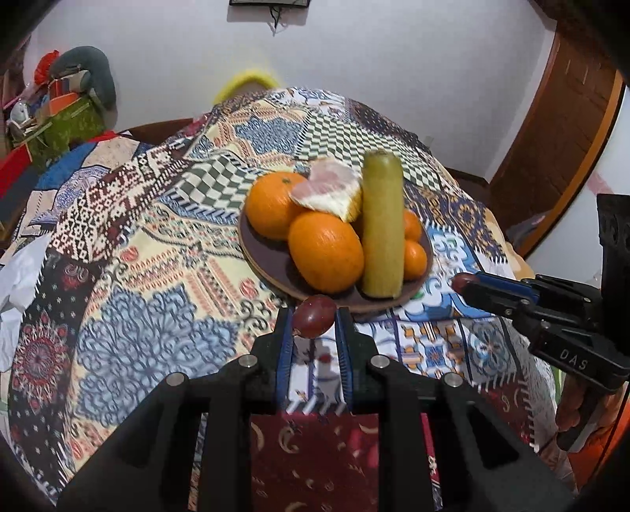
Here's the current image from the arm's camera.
pixel of the brown plate: <267, 259>
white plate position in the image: no white plate in view
measured depth of the dark red grape at <313, 314>: 11.6 cm
green cylinder-shaped fruit in view: yes
lens-to-point at <496, 151> distance: 164.5 cm
the patchwork cloth at <137, 276> depth from viewpoint: 15.5 cm
estimated 3D distance, the point at <269, 438> to the point at <176, 211>: 21.1 cm
